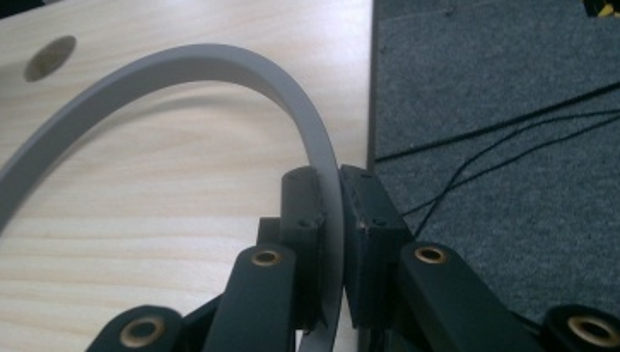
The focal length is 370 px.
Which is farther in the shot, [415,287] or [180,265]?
[180,265]

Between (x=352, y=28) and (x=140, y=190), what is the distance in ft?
0.43

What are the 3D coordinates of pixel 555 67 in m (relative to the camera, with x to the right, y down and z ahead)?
(0.570, -0.253, 0.882)

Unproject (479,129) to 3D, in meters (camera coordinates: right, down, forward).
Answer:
(0.384, -0.108, 0.863)

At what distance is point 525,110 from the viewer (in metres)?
0.85

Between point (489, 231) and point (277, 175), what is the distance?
712 millimetres

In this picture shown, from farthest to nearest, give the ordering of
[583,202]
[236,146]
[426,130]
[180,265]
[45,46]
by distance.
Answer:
1. [426,130]
2. [583,202]
3. [45,46]
4. [236,146]
5. [180,265]

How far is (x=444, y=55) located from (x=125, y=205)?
0.99 m

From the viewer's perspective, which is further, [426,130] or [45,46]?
[426,130]

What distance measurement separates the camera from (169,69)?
0.18 m

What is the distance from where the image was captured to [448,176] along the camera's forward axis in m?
0.83

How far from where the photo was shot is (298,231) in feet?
0.25

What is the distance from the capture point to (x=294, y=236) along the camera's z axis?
7.6 cm

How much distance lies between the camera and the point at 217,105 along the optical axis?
0.615 feet

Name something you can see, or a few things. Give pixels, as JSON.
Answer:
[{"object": "grey ring", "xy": [187, 70]}]

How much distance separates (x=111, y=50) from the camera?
0.25m

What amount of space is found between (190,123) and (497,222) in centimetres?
72.5

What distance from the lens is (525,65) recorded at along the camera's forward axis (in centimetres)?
90.8
